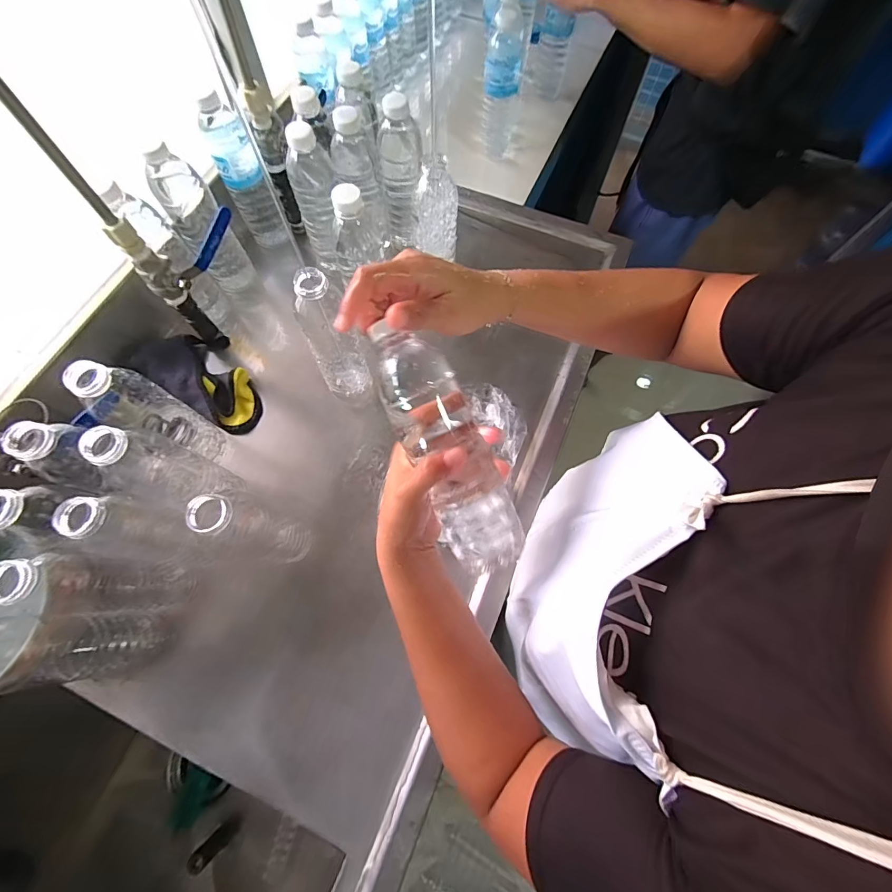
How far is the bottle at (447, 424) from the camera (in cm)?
33.0
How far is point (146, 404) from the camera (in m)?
0.426
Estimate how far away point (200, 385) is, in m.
0.538
